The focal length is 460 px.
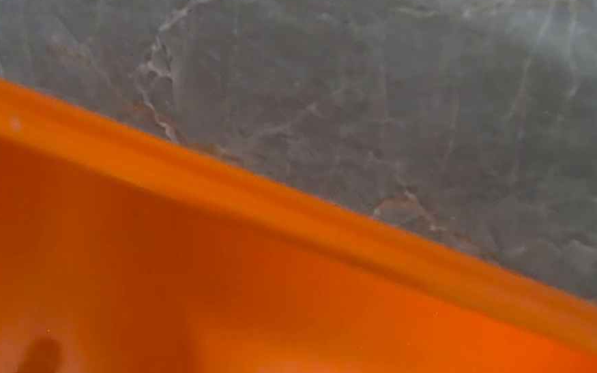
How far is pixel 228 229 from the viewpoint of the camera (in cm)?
10.1

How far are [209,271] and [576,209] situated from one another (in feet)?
0.288

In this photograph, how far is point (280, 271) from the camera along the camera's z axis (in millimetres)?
105

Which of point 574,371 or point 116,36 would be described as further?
point 574,371

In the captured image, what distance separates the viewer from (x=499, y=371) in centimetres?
12.0

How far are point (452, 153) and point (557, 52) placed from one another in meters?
0.031

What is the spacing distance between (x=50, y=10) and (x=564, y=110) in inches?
4.64

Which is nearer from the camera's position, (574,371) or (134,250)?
(134,250)

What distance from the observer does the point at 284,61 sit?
0.105 metres

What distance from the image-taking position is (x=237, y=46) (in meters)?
0.102

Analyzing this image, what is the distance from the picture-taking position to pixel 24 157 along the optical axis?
88mm

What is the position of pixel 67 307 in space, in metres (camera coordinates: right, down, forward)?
(-0.052, 0.025, 0.093)

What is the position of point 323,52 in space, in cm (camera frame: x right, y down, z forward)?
(0.4, -2.8, 10.7)

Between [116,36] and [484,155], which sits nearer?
[116,36]

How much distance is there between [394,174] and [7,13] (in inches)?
3.64

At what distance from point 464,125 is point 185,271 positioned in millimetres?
71

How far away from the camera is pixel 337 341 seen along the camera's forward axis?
0.109m

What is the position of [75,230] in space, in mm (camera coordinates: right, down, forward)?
(-49, 9, 92)

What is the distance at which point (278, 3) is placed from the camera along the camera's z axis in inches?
4.09

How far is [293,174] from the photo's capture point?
0.108 metres
